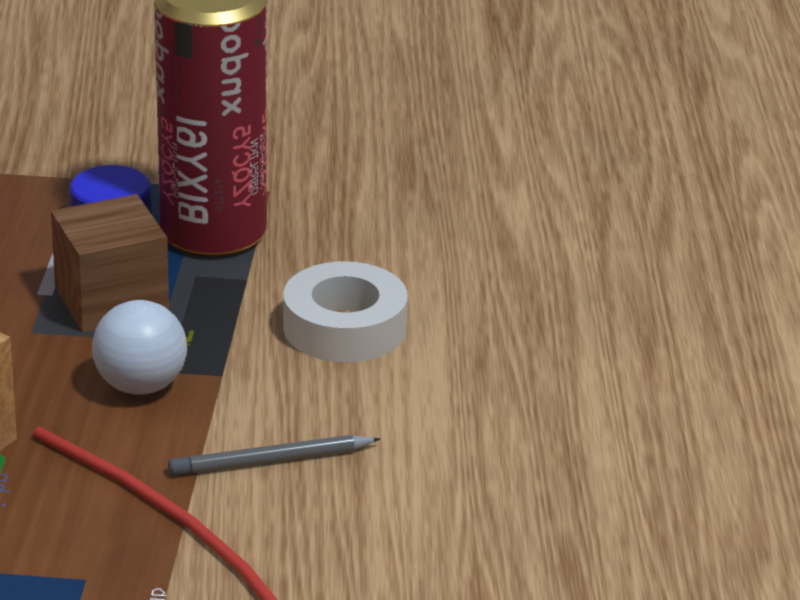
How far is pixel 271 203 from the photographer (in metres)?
1.372

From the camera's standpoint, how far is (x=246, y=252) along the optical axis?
52.38 inches

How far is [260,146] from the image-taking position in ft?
4.282

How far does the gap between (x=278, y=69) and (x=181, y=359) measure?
12.81 inches

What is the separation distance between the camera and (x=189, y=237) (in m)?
1.317

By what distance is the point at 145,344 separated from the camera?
1.197 metres

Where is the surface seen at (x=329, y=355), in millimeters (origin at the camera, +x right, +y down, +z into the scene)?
(-33, 26, 1250)

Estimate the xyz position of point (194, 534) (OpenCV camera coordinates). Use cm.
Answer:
(-8.7, 9.9, 113.8)

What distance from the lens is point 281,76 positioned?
4.885 feet

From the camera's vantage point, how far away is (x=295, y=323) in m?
1.253

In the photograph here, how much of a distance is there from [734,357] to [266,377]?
22.0cm

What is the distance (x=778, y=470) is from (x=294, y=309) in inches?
9.34

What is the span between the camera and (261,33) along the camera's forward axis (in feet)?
4.179

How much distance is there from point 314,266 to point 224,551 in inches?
8.17

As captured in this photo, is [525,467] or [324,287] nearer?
[525,467]

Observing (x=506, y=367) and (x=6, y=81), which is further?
(x=6, y=81)
